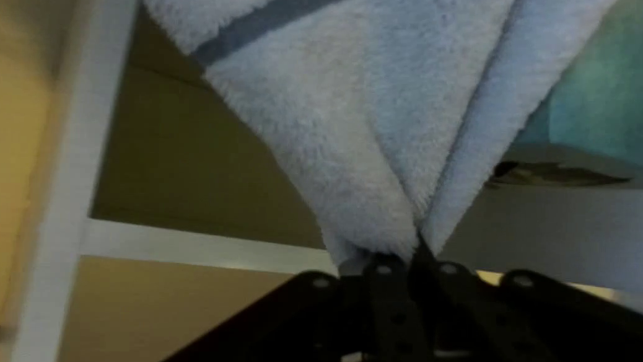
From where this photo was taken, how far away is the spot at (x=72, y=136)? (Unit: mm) about 166 millimeters
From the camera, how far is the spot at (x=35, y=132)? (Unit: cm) about 49.2 centimeters
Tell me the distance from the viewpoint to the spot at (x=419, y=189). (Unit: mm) about 148 millimeters
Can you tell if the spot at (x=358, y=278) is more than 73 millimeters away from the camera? yes
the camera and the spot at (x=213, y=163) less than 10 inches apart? no
